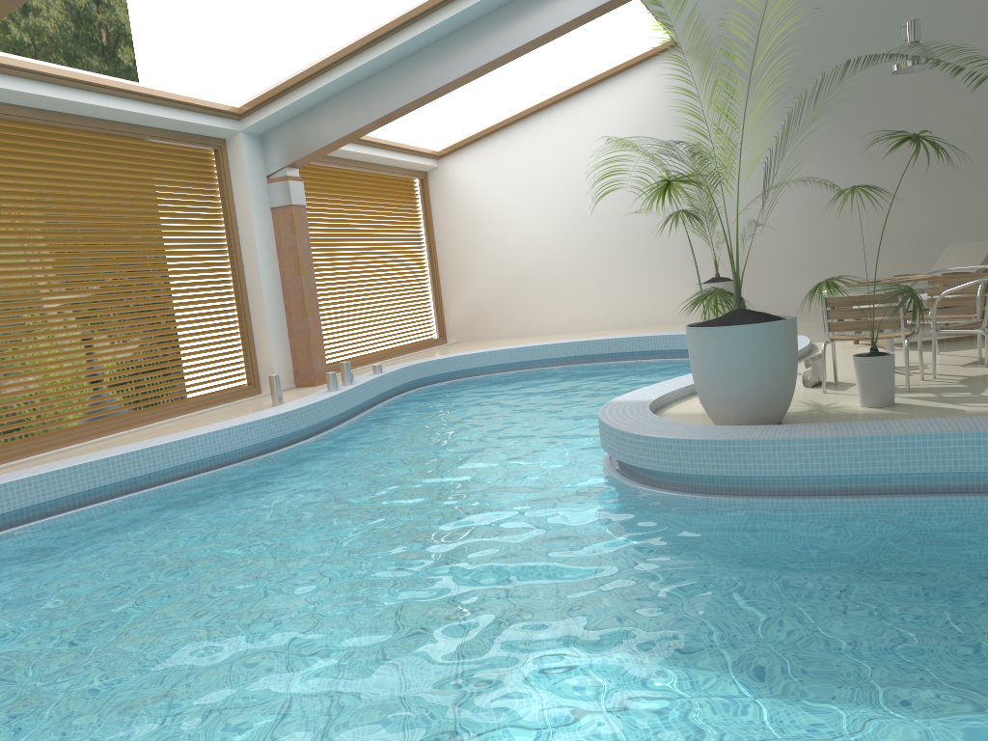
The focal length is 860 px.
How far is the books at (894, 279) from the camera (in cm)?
653.8
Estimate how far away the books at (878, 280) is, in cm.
657.7
